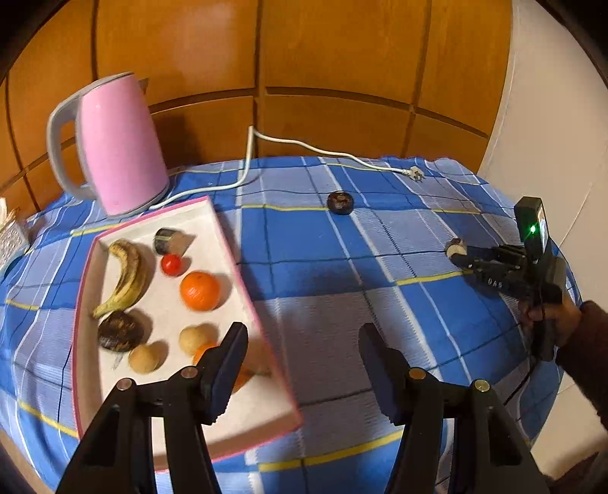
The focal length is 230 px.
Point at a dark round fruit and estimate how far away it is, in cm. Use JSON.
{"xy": [341, 203], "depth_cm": 33.4}
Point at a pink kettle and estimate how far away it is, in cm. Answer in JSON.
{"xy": [123, 167], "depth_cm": 25.6}
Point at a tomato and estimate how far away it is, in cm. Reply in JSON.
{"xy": [170, 263], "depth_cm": 22.0}
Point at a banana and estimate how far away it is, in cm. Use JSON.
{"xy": [129, 287], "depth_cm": 19.3}
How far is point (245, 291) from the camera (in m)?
0.192
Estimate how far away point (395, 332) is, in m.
0.210
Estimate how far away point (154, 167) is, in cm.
30.7
